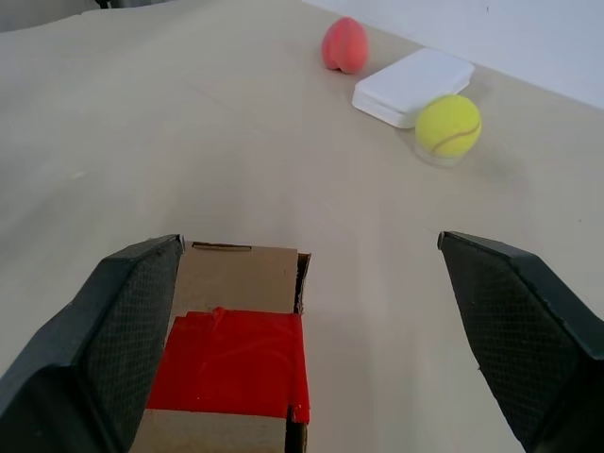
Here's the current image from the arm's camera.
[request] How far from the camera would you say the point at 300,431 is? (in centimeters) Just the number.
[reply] 13.8
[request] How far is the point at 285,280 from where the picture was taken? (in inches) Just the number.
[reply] 7.5
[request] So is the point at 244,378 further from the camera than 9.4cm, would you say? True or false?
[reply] True.
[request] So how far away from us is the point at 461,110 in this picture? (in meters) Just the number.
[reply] 0.353
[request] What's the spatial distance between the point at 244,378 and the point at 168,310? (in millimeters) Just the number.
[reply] 72
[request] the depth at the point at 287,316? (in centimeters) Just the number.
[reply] 17.4
